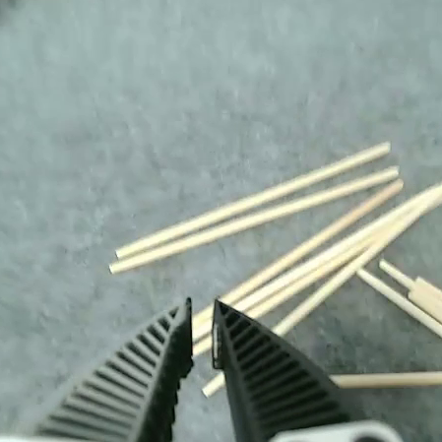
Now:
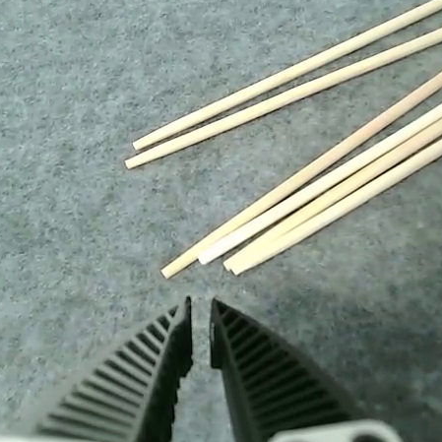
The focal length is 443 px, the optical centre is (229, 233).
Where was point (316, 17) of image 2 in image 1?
[258, 164]
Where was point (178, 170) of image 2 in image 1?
[151, 278]
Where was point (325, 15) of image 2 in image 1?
[264, 163]
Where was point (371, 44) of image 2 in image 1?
[296, 193]
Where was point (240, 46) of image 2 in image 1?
[200, 180]
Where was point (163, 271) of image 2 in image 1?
hidden
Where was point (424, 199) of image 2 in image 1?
[326, 312]
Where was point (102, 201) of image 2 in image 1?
[90, 298]
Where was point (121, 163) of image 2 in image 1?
[106, 268]
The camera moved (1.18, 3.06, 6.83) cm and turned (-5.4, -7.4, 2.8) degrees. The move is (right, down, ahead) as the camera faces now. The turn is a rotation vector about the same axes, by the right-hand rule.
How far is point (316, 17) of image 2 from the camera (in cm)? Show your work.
In image 1: (258, 164)
Lens distortion: small
Without the rotation = (258, 164) rotated by (5.4, 7.4, -2.8) degrees = (313, 116)
Parallax in y = 116 - 17 = 99 px
Pixels from centre = 116 - 233 = -117 px
Depth = (focal length * move down - pixels from centre * move ahead) / parallax = (443 * 3.06 - (-117) * 6.83) / 99 = (1355.58 - (-799.11)) / 99 = 2154.69 / 99 = 21.8 cm
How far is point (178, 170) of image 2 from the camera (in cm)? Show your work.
In image 1: (151, 278)
Lens distortion: small
Without the rotation = (151, 278) rotated by (5.4, 7.4, -2.8) degrees = (210, 238)
Parallax in y = 238 - 170 = 68 px
Pixels from centre = 238 - 233 = 5 px
Depth = (focal length * move down - pixels from centre * move ahead) / parallax = (443 * 3.06 - 5 * 6.83) / 68 = (1355.58 - 34.15) / 68 = 1321.43 / 68 = 19.4 cm
